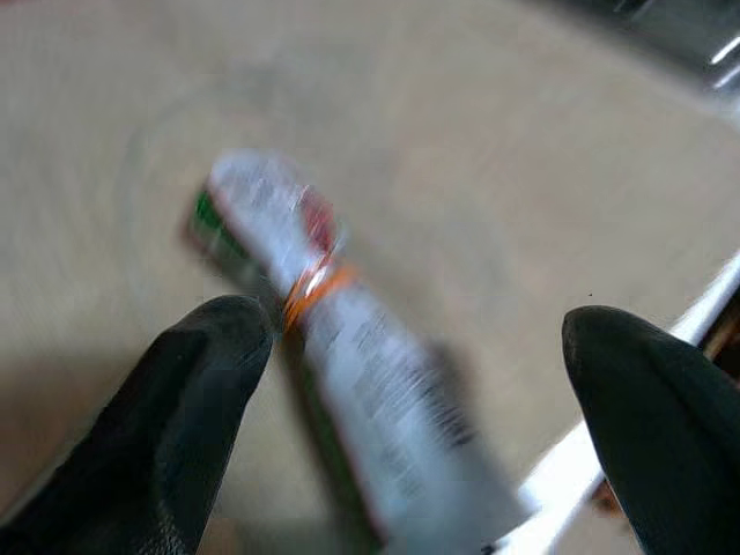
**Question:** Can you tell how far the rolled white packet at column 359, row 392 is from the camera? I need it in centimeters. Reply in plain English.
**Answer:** The rolled white packet at column 359, row 392 is at a depth of 13.3 centimeters.

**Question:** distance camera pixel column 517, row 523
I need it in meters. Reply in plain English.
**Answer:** The camera sees pixel column 517, row 523 at a depth of 0.131 meters.

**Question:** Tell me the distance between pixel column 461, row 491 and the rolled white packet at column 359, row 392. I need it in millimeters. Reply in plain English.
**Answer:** The segment joining pixel column 461, row 491 and the rolled white packet at column 359, row 392 has a length of 37 millimeters.

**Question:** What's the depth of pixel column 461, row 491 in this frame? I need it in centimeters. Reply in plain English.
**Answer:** Pixel column 461, row 491 appears at a camera distance of 12.2 centimeters.

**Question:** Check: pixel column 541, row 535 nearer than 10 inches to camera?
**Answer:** Yes.

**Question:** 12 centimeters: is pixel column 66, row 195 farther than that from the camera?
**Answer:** Yes.

